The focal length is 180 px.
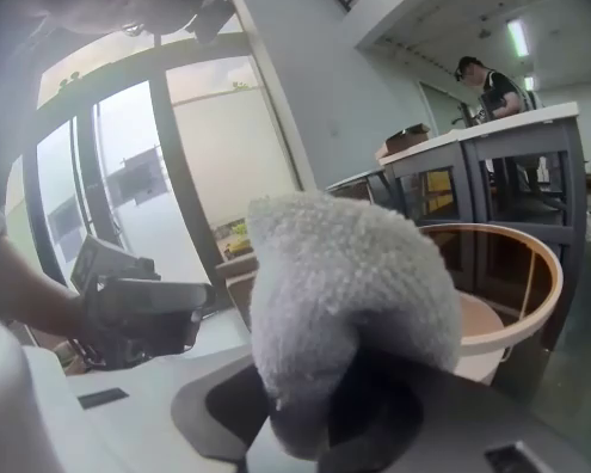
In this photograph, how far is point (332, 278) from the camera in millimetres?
64

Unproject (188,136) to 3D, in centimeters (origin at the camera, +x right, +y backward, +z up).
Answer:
(-98.9, -144.9, 93.9)

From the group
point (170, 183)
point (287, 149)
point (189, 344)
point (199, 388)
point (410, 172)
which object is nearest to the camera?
point (199, 388)

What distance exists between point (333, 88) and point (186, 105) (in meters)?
1.45

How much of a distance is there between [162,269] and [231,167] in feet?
3.68

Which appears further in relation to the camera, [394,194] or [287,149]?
[287,149]

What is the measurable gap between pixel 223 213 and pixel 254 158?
2.012 feet

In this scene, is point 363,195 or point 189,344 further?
point 363,195

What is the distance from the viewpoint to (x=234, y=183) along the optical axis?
5.376 ft

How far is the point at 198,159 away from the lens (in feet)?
4.93

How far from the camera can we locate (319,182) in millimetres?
1594

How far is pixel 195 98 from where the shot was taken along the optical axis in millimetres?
1443

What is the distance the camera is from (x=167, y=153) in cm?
135.1

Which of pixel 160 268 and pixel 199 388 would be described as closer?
pixel 199 388

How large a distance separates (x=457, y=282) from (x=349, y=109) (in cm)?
184.5

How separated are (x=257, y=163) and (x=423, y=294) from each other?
73.13 inches

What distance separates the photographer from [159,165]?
1347mm

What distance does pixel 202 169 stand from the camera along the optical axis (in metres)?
1.52

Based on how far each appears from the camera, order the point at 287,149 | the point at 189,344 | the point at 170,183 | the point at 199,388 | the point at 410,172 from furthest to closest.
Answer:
1. the point at 287,149
2. the point at 170,183
3. the point at 410,172
4. the point at 189,344
5. the point at 199,388

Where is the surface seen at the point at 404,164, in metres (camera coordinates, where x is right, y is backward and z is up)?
(0.506, -0.754, 0.348)

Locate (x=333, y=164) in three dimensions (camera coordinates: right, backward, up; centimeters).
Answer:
(35.3, -162.8, 67.9)

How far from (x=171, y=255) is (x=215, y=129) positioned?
1.23 meters

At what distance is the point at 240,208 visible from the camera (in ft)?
5.50
